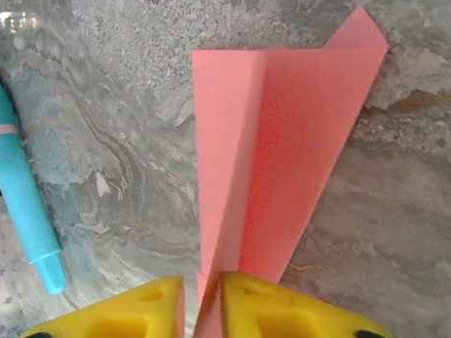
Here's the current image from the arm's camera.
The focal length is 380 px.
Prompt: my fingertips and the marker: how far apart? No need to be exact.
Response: Approximately 34 cm

